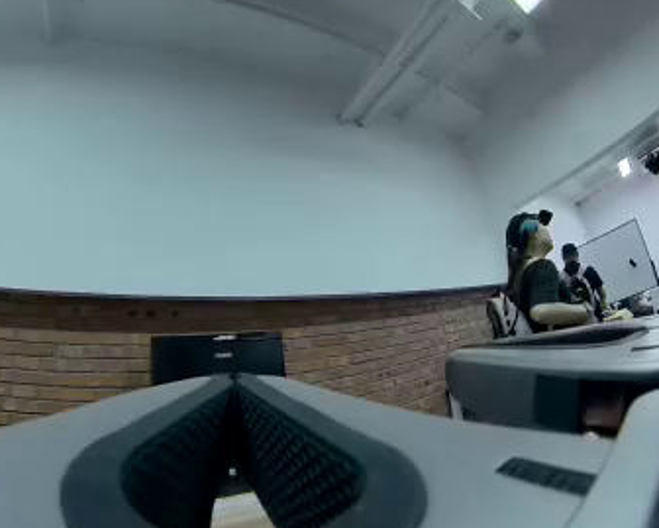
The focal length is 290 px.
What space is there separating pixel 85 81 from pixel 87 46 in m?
0.39

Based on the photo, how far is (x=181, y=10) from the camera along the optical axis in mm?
1296

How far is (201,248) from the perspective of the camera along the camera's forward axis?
4.143 ft

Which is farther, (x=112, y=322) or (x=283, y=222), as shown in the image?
(x=283, y=222)

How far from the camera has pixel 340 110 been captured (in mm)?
2278

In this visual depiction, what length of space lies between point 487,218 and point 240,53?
9.117ft

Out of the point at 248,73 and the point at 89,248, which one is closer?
the point at 89,248

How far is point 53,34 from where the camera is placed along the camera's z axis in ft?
3.21

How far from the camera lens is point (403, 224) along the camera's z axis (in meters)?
2.18

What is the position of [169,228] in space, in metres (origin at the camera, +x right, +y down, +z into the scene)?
(-0.715, -0.153, 1.198)

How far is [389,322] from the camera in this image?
194.6 cm

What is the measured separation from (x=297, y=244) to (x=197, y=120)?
93.4 cm

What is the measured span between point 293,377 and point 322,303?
1.454 feet

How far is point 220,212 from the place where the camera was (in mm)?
1377

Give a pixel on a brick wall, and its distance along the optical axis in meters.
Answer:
(50, 360), 0.830 meters

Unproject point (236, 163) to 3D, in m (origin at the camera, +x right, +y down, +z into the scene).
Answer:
(-0.498, -0.559, 1.528)

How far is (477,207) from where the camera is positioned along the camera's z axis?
3021 millimetres

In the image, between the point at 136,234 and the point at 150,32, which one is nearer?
the point at 136,234
